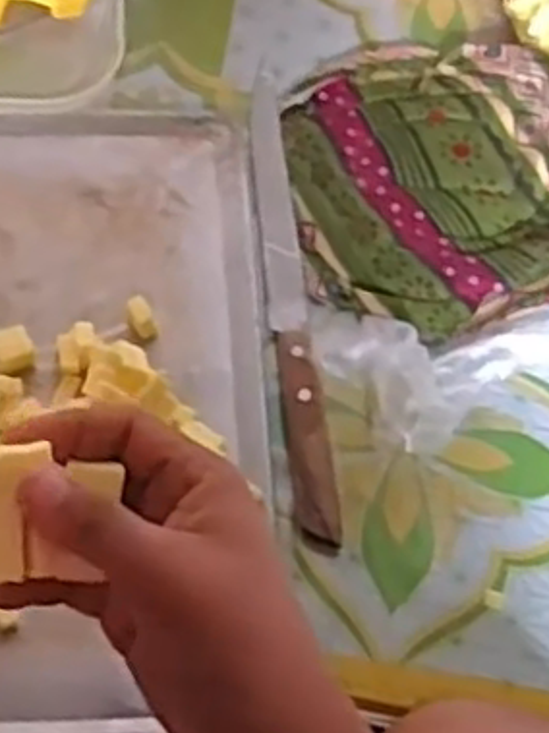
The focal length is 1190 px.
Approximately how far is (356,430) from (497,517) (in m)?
0.07

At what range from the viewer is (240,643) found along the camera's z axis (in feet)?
1.23

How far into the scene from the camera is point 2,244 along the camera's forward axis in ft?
1.93

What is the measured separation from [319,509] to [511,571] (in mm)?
91

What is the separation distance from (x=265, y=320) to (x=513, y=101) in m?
0.19

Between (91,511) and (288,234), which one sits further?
(288,234)

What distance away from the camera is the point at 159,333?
0.58 metres

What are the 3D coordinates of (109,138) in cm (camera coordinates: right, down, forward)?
(-8.9, -12.3, 62.9)

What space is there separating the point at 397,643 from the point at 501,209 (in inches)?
9.25

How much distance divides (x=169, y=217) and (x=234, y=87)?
0.10 meters

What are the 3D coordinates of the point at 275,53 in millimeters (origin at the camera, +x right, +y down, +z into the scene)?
(0, -180, 677)

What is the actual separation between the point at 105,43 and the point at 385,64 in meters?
0.16

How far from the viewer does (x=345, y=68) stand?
0.67m

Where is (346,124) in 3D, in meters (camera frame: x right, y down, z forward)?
(0.039, -0.132, 0.647)

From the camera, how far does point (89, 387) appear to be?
0.52m

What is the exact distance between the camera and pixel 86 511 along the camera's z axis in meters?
0.38

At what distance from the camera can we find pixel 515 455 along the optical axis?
580 mm

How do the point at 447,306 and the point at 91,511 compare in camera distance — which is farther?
the point at 447,306

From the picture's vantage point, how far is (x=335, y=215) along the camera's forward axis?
61.6 centimetres

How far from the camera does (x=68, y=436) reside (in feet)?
1.32
